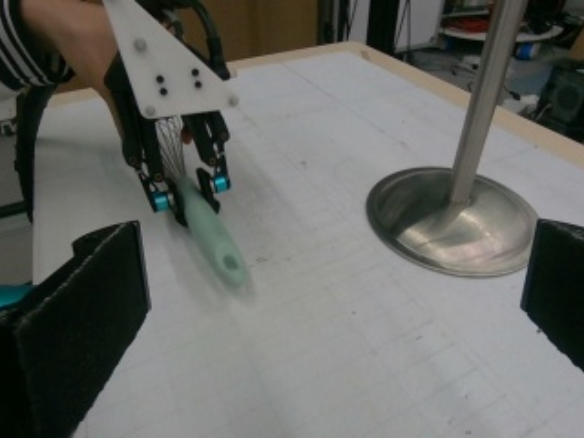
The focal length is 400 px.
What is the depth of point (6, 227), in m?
1.316
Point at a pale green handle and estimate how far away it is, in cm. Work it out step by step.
Position in the image: (212, 238)
Endpoints: (195, 241), (221, 224)
Apparent size = √((221 - 195)² + (241 - 224)²) = 31 px
Physical size ≈ 2.3 cm
Depth = focal length · physical size / apparent size = 400 · 2.3 / 31 = 29.7 cm
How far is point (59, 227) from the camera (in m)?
0.345
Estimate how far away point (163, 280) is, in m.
0.295
